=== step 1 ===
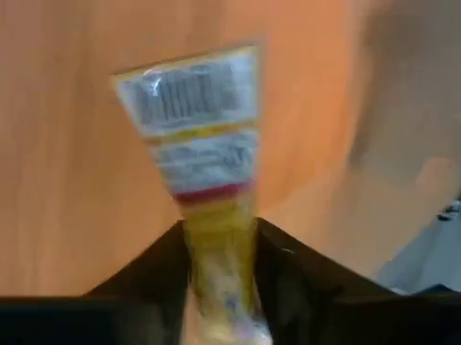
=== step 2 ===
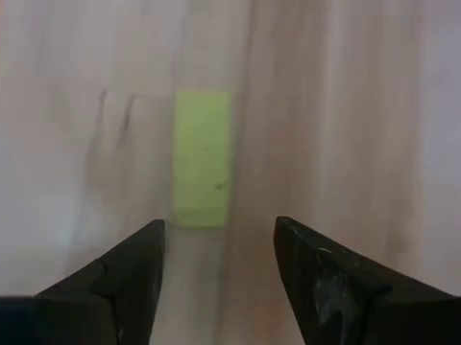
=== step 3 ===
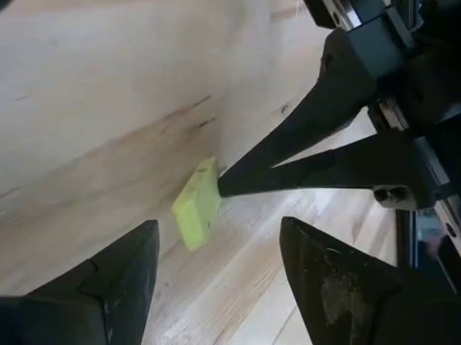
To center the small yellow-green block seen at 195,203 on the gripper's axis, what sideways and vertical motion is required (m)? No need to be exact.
0.01 meters left, 0.00 meters up.

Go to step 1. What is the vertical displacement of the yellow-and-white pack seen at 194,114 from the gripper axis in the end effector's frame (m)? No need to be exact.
0.04 meters up.

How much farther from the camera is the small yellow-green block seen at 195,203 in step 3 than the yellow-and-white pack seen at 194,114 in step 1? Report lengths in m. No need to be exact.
0.05 meters.

